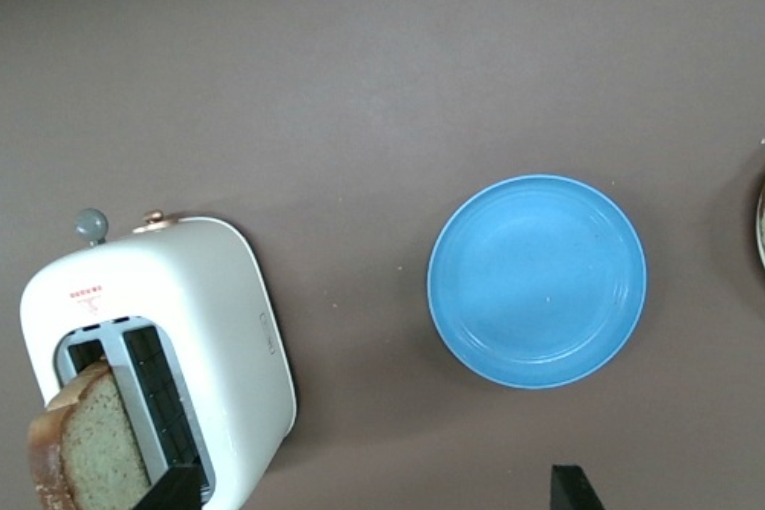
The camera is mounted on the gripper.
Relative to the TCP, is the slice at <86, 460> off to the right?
no

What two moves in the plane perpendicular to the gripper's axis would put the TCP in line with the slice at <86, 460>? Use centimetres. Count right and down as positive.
-20.0, +8.8

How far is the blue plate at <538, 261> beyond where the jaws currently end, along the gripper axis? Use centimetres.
39.1

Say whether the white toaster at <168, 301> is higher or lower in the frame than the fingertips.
higher

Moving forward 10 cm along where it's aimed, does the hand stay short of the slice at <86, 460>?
yes

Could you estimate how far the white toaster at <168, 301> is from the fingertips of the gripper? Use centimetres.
29.3

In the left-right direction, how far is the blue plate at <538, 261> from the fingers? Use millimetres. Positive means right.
+124

